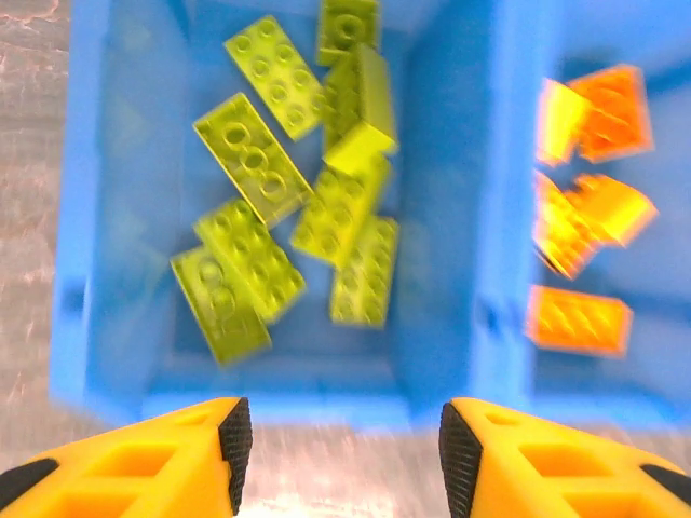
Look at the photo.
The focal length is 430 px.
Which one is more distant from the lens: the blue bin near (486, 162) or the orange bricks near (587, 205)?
The more distant is the orange bricks.
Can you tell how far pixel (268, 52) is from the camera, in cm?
Maybe 23.4 centimetres.
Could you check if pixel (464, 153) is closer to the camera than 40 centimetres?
yes
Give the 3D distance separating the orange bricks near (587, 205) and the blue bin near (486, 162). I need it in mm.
They're about 146 millimetres apart.
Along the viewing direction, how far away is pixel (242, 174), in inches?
Estimated at 8.8 inches.
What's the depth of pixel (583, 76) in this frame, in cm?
I'd say 26.7 centimetres.
